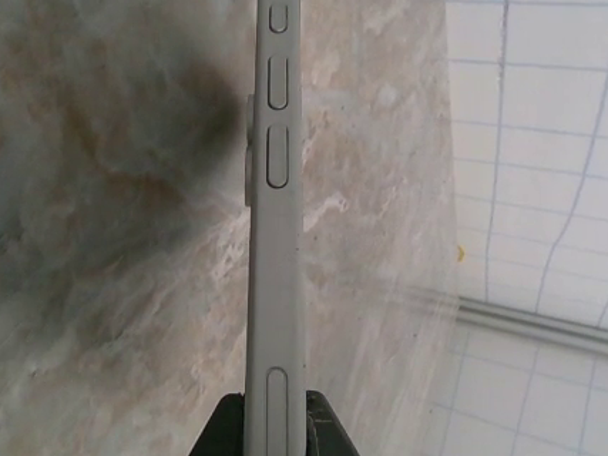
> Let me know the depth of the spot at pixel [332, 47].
222 millimeters.
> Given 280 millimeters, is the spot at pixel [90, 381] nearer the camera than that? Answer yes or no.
Yes.
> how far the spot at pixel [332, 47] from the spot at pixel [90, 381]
156 millimeters.
